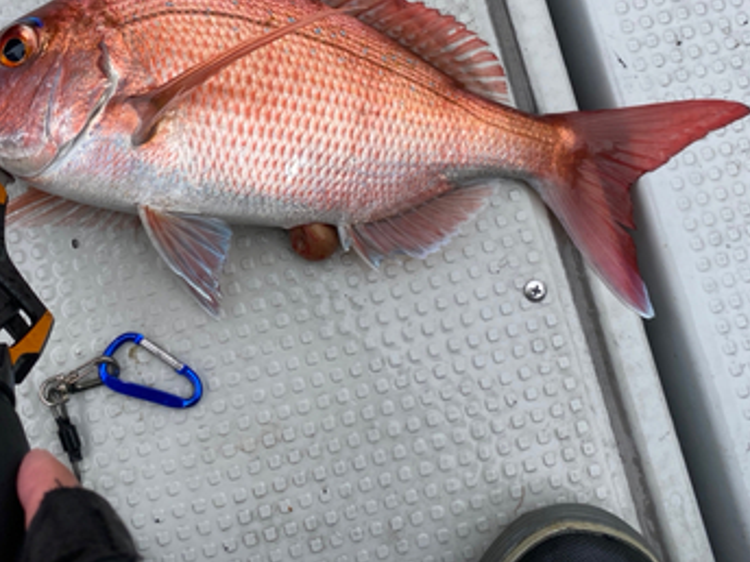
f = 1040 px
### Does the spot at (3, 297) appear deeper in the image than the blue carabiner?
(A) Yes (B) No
(B) No

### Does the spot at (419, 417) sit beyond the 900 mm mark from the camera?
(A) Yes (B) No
(B) No

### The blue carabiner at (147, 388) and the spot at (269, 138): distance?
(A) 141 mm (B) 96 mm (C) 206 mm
(A) 141 mm

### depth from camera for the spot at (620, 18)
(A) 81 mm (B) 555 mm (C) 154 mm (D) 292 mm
(B) 555 mm

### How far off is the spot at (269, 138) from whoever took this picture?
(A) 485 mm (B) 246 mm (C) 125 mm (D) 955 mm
(A) 485 mm

